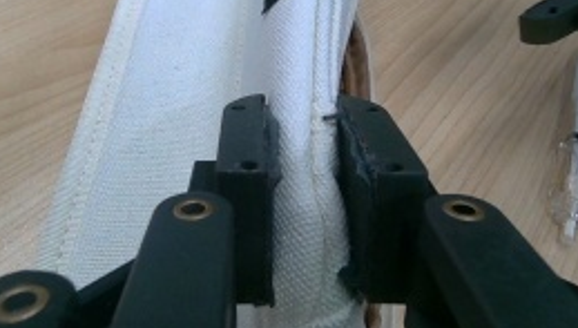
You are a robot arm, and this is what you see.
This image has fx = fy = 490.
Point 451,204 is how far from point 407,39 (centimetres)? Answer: About 20.6 cm apart.
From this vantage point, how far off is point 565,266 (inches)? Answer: That's 8.7 in.
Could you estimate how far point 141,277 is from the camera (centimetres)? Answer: Maybe 6.1 cm.
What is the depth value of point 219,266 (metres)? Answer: Depth: 0.064 m.
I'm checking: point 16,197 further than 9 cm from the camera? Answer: yes
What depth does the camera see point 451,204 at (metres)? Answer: The camera is 0.078 m from point 451,204.
